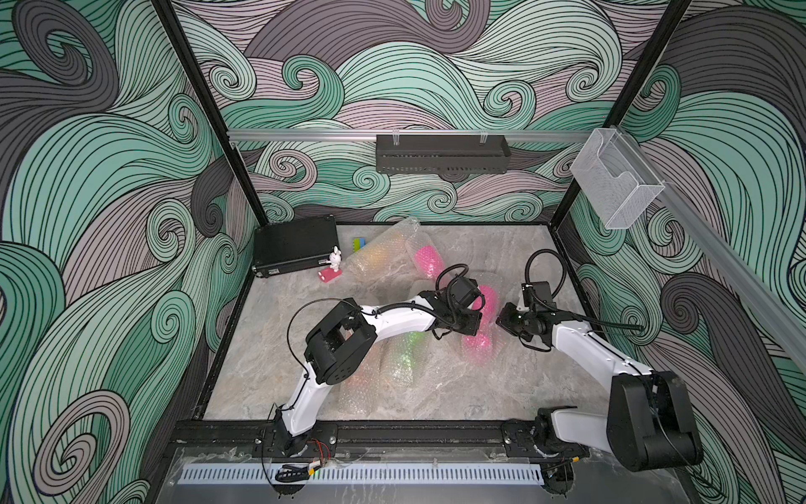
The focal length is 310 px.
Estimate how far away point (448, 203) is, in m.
1.22
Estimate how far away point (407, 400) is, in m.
0.81
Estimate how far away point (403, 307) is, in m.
0.60
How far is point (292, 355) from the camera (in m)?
0.52
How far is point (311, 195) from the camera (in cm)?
115.4
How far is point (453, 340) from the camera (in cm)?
92.0
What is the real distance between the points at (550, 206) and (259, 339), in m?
1.16
